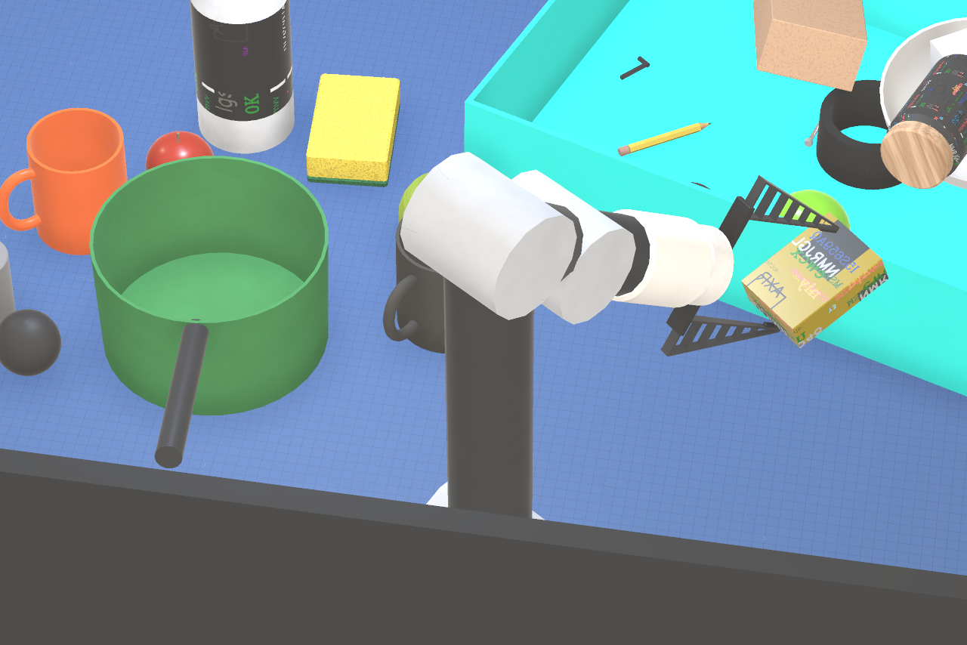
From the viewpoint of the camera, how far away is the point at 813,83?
3.119 metres

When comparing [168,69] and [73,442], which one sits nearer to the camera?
[73,442]

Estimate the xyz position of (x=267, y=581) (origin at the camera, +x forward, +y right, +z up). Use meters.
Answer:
(2.277, -0.147, -0.175)

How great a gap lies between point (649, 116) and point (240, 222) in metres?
0.409

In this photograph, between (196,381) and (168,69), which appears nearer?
(196,381)

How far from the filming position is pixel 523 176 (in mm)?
2462

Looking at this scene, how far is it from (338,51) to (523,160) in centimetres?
29.6

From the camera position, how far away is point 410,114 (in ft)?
10.134

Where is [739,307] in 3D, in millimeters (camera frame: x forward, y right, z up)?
(2918, 223, 13)

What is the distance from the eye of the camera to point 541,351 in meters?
2.881

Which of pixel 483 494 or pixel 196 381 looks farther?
pixel 196 381

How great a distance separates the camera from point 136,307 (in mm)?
2753

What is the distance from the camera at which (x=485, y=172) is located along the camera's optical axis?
225.7 centimetres

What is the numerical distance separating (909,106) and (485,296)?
762 mm

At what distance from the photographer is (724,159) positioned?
304.6 cm

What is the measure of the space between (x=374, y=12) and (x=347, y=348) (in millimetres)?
441

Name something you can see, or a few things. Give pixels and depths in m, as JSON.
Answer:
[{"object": "pencil", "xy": [662, 138], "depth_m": 3.054}, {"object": "mug", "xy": [69, 176], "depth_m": 2.889}]

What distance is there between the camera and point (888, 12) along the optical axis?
315.4 centimetres
